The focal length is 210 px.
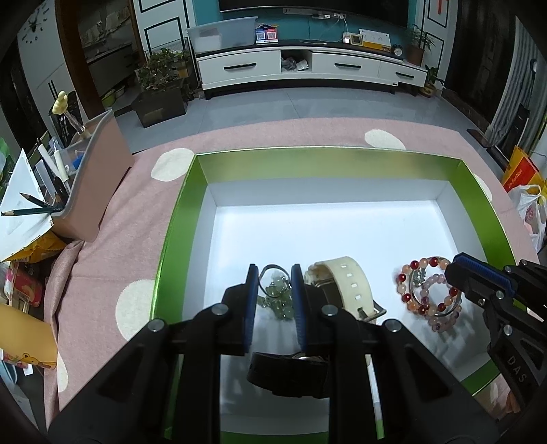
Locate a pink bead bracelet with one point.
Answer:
(441,321)

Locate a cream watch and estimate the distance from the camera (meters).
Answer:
(345, 283), 0.106 meters

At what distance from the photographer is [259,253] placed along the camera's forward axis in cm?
18.8

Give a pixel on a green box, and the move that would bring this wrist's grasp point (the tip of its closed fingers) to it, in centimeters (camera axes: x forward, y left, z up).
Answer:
(359, 160), offset (3.7, -7.5, 8.3)

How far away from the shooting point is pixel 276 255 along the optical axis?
18.6 cm

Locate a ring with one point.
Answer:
(277, 290)

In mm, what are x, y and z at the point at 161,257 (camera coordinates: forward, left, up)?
(109, 65, -24)

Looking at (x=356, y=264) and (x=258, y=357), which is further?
(x=356, y=264)

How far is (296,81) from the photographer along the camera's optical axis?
1410mm

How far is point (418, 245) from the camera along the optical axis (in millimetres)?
181

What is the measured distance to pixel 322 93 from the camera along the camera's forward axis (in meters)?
1.410

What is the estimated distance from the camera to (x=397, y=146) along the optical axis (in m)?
0.282

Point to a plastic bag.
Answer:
(530, 212)

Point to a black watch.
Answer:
(291,372)

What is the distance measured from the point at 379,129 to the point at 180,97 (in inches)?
55.01

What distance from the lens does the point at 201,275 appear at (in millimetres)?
163

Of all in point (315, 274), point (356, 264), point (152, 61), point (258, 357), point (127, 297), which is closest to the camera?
point (258, 357)

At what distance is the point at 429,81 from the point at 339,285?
2590 mm

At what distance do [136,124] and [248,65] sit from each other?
1013 millimetres

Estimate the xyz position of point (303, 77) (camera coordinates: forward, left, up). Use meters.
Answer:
(1.357, -0.229, 1.076)

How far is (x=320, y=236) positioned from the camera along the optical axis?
0.637ft

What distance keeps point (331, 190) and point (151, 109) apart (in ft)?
5.090

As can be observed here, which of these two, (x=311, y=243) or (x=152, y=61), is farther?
(x=152, y=61)
